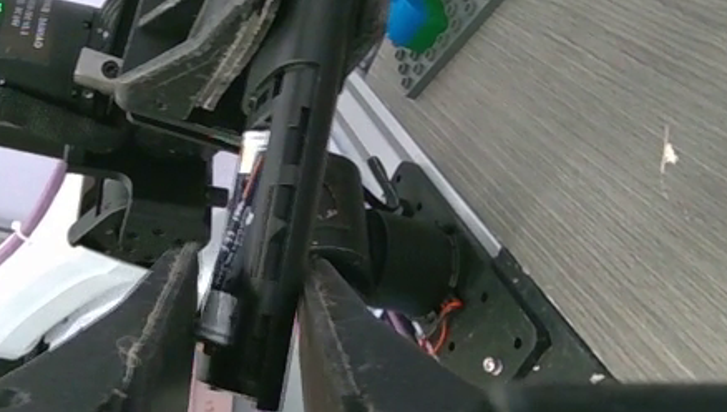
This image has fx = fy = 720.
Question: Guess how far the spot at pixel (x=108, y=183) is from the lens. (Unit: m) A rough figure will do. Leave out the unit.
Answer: 0.34

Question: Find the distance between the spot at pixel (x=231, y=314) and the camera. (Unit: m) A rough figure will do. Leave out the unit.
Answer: 0.12

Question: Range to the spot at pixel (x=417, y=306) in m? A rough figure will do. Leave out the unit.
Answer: 0.46

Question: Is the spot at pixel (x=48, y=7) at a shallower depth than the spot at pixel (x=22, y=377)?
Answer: no

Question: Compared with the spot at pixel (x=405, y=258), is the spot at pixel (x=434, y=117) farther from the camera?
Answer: yes

